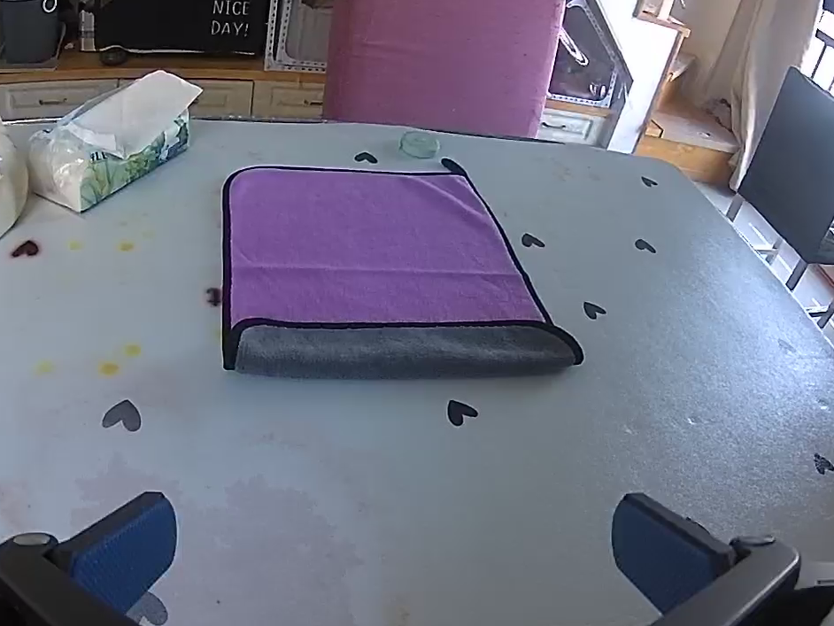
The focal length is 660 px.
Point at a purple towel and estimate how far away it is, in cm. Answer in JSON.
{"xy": [349, 272], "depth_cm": 60.4}
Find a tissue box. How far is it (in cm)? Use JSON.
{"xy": [122, 136], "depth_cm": 61.9}
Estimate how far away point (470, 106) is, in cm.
212.2
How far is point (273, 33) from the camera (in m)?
2.059
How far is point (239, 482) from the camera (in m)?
0.429
